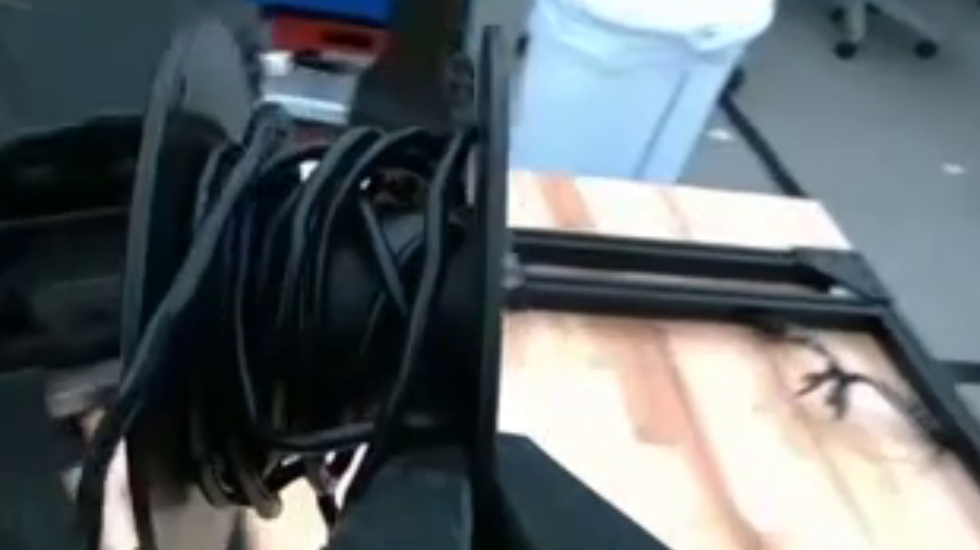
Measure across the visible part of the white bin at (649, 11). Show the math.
Actual size ≈ 37.8 cm
Edges: (528, 39), (731, 70)
Size in the image = sqrt((731 - 528)^2 + (70 - 39)^2) = 205 px
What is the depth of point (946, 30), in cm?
370.0
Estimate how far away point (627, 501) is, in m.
0.589
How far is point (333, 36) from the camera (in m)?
2.154
